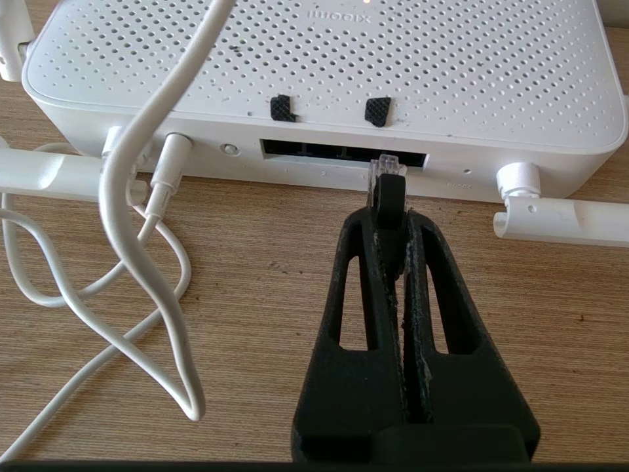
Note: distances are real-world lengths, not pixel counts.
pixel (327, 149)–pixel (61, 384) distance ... 12.9 cm
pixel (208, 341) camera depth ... 16.2 cm
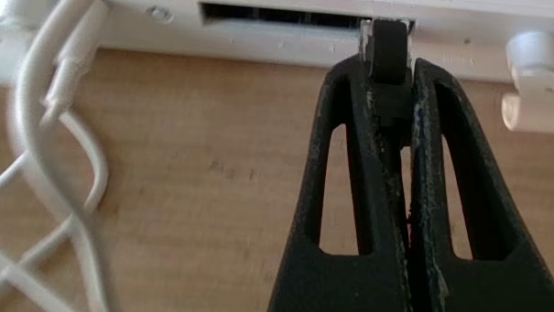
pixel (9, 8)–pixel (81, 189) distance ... 5.6 cm
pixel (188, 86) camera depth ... 19.8 cm
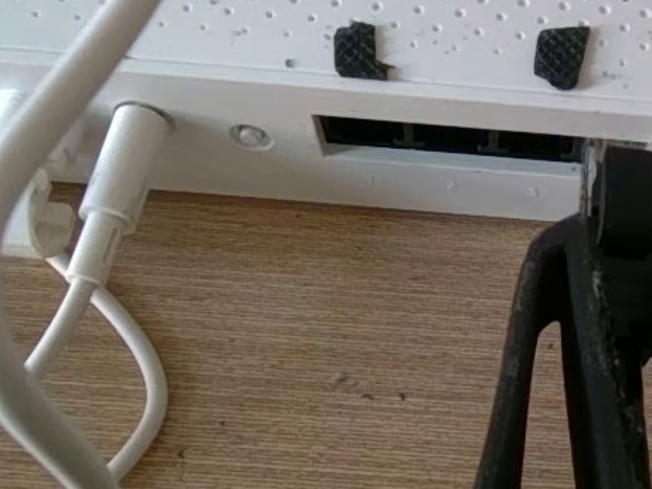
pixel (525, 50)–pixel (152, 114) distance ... 6.8 cm
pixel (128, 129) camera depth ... 17.6 cm
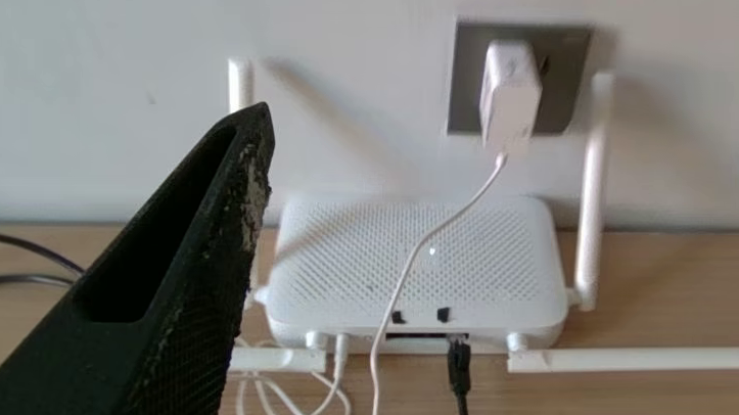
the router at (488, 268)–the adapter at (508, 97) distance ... 14.6 cm
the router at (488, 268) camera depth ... 48.1 cm
